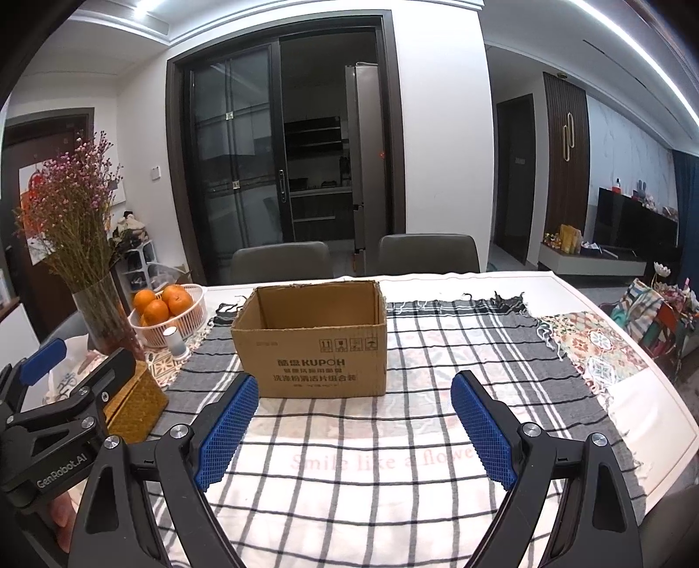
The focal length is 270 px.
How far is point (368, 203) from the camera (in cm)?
178.1
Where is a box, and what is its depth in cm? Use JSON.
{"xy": [313, 350], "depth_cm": 38.4}
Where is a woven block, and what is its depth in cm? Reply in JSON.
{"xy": [136, 400], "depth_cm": 32.7}
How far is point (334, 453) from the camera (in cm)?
34.5
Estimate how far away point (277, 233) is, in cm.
176.7
